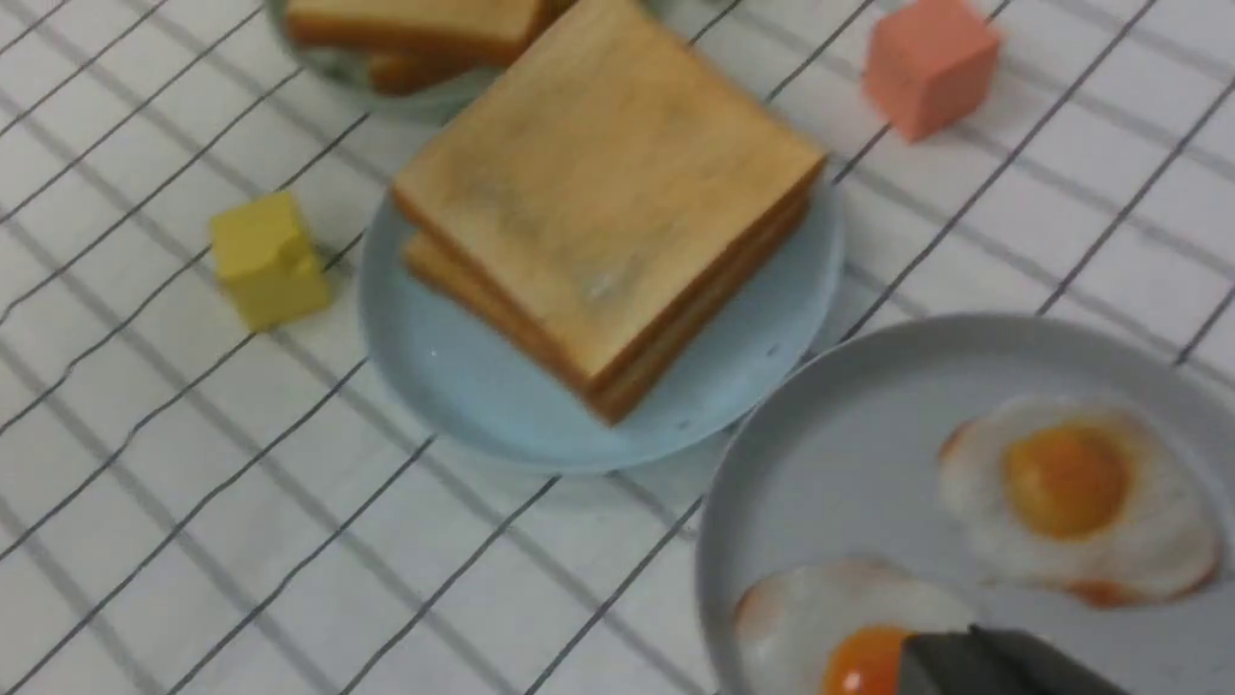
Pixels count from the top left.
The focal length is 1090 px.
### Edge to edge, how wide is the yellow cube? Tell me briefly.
The real width of the yellow cube is roughly 3.8 cm.

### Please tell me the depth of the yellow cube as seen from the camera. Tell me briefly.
The yellow cube is at a depth of 42.8 cm.

